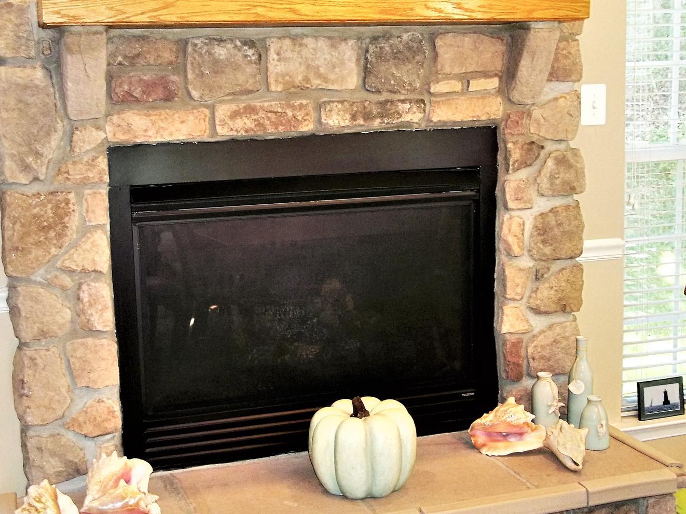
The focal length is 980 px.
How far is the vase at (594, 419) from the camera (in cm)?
272.2
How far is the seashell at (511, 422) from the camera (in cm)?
277.5
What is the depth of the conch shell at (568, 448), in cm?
266.7
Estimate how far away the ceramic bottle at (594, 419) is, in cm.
272.2
